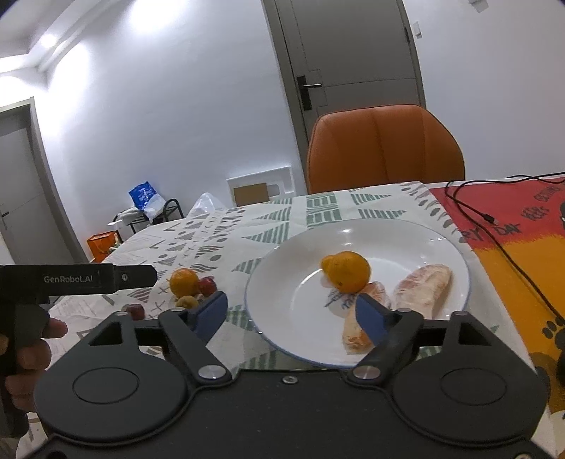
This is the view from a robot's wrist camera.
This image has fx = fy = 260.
1. distance camera the spot at pixel column 90, row 307
(Unit: m) Use a full sentence.
The distance between the camera and the spot at pixel column 90, row 307 comes out to 0.33 metres.
2. When you look at this picture and think about how far things are from the camera, which would you say is nearer, the spot at pixel column 436, row 106 or the spot at pixel column 212, row 135? Use a full sentence.
In the comparison between the spot at pixel column 436, row 106 and the spot at pixel column 212, row 135, the closer to the camera is the spot at pixel column 436, row 106.
3. how far is it the spot at pixel column 275, row 124 to the spot at pixel column 474, row 277
(Unit: m) Use a full sentence.
In the real scene, the spot at pixel column 275, row 124 and the spot at pixel column 474, row 277 are separated by 1.64 metres, point to point.
4. What margin of depth does the spot at pixel column 185, row 101 have over the spot at pixel column 398, row 293? (Unit: m) Use a full sentence.
Relative to the spot at pixel column 398, row 293, the spot at pixel column 185, row 101 is further back by 1.39 metres.
5. Guess how far the spot at pixel column 474, row 277 is from the lens. (Unit: m) Use a full sentence.
Along the camera's viewing axis, the spot at pixel column 474, row 277 is 0.21 metres out.
